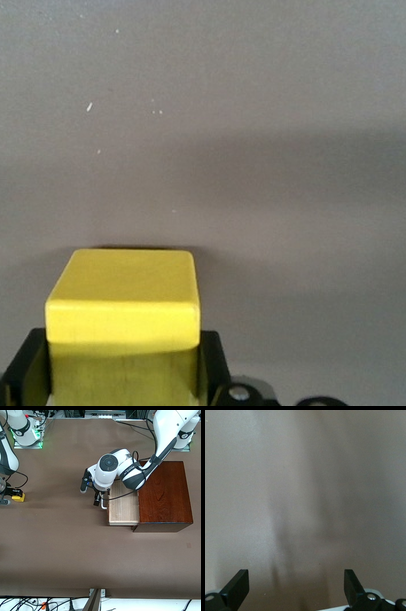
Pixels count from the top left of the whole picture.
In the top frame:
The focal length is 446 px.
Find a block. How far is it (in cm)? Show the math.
Pixel: (124, 336)
Endpoints: (47, 342), (200, 342)
Size in pixels = 200 − 47 = 153 px
Physical size ≈ 4.9 cm
Distance from the camera = focal length × physical size ÷ size in pixels = 446 × 4.9 ÷ 153 = 14.3 cm
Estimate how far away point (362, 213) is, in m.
0.188
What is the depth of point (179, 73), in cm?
17.7
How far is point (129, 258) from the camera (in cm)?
17.6
